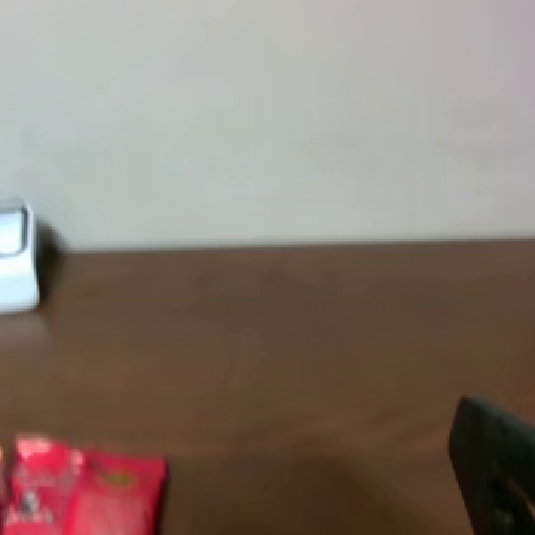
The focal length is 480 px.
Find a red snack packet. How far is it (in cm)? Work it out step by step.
Location: (118, 492)
Endpoints: (74, 492), (158, 500)
Span in the image = sqrt((158 - 74)^2 + (500 - 492)^2) = 84 px
True span ≈ 5.7 cm
Distance = focal length * true span / span in the image = 480 * 5.7 / 84 = 32.6 cm
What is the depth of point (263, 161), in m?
0.621
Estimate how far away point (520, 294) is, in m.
0.554
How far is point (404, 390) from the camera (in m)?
0.435
